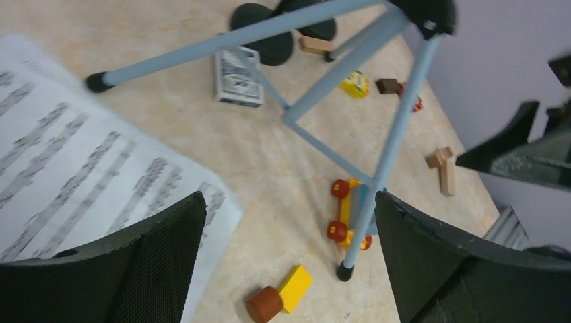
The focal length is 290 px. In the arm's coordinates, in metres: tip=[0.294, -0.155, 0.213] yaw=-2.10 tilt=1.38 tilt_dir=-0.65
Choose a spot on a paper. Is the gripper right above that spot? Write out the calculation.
Paper: at (91, 176)
Going straight down, the gripper lands at: (192, 255)
Gap right in the image ≈ -0.107 m
Gap up in the image ≈ 0.062 m
Image right, in the arm's axes = (cos(yaw), sin(yaw)) = (cos(-2.10), sin(-2.10)) = (-0.505, -0.863)
Image up, in the arm's axes = (-sin(yaw), cos(yaw)) = (0.863, -0.505)
Move = gap right × image right + gap up × image up = -0.107 × (-0.505, -0.863) + 0.062 × (0.863, -0.505) = (0.108, 0.061) m
New position = tip + move = (0.294, -0.155) + (0.108, 0.061) = (0.402, -0.094) m
Length of the move = √(0.108² + 0.061²) = 0.124 m
Lined up (within 0.02 m)? 0.124 ≥ 0.02, so no
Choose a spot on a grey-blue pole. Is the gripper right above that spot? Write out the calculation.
Grey-blue pole: at (429, 46)
Going straight down, the gripper lands at: (192, 255)
Gap right in the image ≈ 0.106 m
Gap up in the image ≈ 0.136 m
Image right, in the arm's axes = (cos(yaw), sin(yaw)) = (cos(-2.10), sin(-2.10)) = (-0.505, -0.863)
Image up, in the arm's axes = (-sin(yaw), cos(yaw)) = (0.863, -0.505)
Move = gap right × image right + gap up × image up = 0.106 × (-0.505, -0.863) + 0.136 × (0.863, -0.505) = (0.064, -0.160) m
New position = tip + move = (0.294, -0.155) + (0.064, -0.160) = (0.358, -0.315) m
Length of the move = √(0.064² + (-0.160)²) = 0.172 m
Lined up (within 0.02 m)? 0.172 ≥ 0.02, so no
